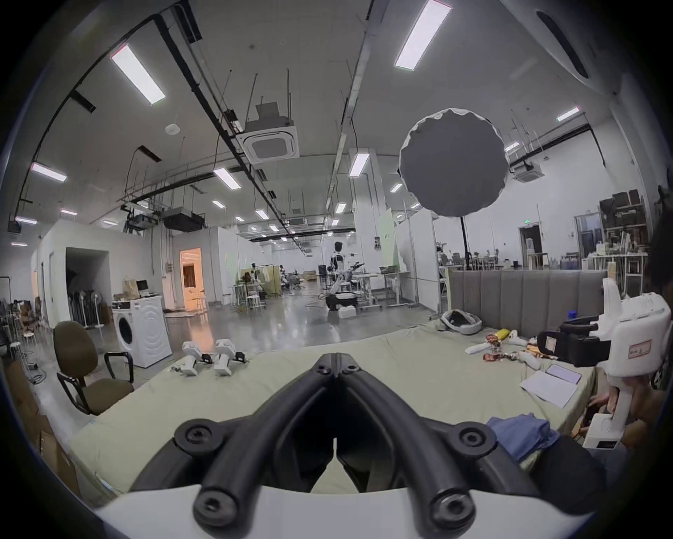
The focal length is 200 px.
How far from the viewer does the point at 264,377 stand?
32.70 inches

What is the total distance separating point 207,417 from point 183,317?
6.301 metres

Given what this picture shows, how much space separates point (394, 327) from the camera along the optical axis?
281.3cm

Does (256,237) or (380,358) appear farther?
(256,237)

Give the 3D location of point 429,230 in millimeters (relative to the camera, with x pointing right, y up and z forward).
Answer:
(1508, 644, 2978)

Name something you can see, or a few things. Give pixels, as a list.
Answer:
- shirt (521,434)

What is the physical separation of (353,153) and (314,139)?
4.969 feet

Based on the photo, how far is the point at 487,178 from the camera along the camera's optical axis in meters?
1.057

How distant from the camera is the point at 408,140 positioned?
1.107m

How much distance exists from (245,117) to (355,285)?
5773 mm

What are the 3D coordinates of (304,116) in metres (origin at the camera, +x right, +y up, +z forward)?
(-0.886, 4.296, 4.451)

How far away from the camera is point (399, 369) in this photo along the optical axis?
31.05 inches

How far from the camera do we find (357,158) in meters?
4.170

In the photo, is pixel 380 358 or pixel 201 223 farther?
pixel 201 223

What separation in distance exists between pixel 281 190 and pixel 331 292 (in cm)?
601.9

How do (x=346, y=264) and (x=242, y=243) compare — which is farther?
(x=242, y=243)

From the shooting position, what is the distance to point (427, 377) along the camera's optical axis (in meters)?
0.675

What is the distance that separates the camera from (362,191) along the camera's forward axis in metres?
6.660
